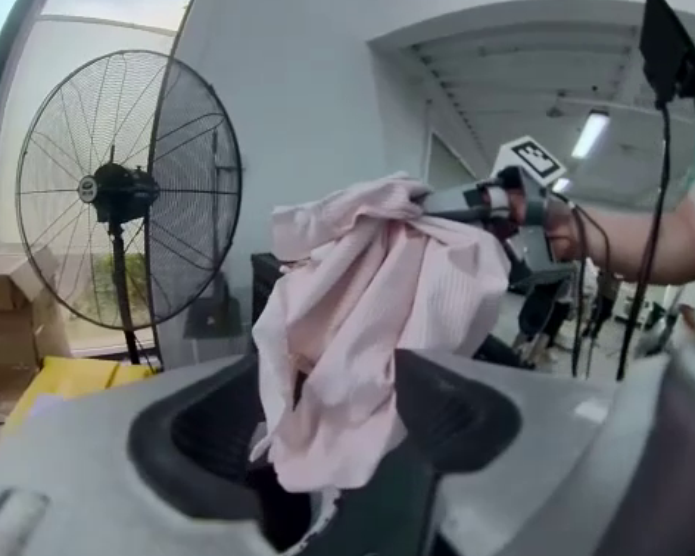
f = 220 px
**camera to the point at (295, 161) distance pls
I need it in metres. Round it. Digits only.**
1.08

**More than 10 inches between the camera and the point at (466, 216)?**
No.

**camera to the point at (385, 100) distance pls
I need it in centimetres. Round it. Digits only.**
143

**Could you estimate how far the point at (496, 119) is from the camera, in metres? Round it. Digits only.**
2.26

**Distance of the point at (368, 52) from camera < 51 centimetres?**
No.

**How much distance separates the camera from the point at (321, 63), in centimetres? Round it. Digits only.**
94

